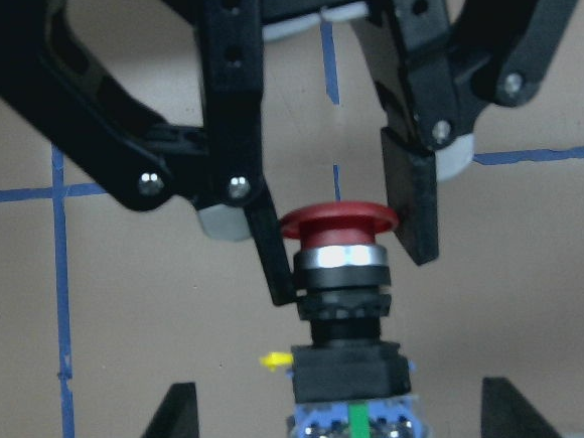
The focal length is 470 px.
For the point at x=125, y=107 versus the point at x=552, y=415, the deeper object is the point at x=552, y=415.
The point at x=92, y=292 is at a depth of 15.6 in.
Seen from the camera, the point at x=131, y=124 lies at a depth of 4.7 in.
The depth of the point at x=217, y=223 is 5.0 in.
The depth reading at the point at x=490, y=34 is 4.5 in.
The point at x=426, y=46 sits 4.2 in from the camera.
